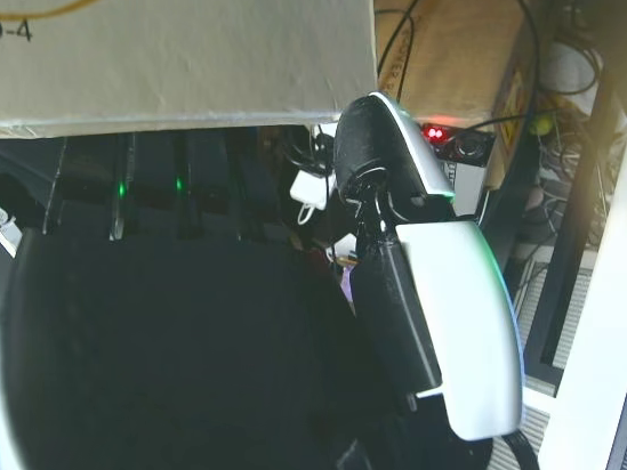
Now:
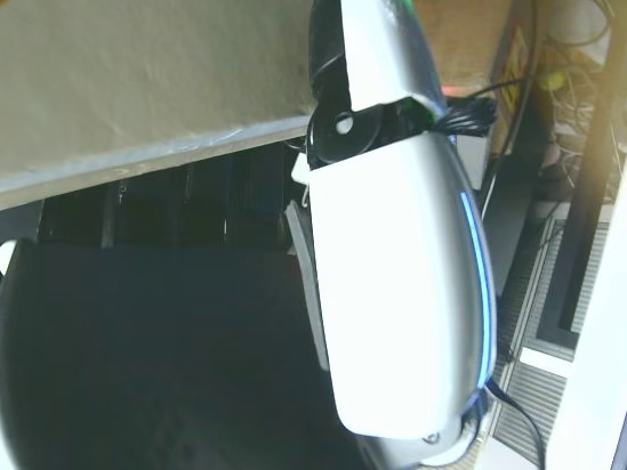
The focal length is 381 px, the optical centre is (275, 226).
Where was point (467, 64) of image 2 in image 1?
[470, 98]
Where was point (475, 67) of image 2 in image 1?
[478, 101]
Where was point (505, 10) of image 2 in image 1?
[507, 52]
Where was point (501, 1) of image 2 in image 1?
[505, 43]
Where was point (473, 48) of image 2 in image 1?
[476, 84]
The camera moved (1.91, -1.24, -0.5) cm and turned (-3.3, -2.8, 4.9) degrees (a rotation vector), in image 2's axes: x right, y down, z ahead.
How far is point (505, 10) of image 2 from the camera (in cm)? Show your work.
Same point in image 1: (507, 52)
Lens distortion: too large to triangulate
Depth ≈ 49.1 cm
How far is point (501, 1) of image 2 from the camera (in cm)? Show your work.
Same point in image 1: (505, 43)
Lens distortion: too large to triangulate
Depth ≈ 49.3 cm
